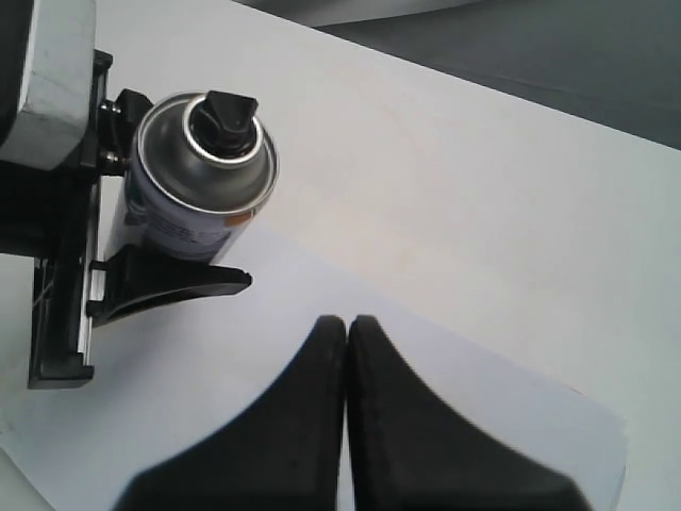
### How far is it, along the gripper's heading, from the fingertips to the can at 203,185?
9.7 cm

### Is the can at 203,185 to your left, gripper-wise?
Yep

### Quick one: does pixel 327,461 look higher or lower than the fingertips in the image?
Lower

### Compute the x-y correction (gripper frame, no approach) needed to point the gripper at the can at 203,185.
Left by 5.3 cm, up by 2.0 cm

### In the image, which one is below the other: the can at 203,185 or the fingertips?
The fingertips

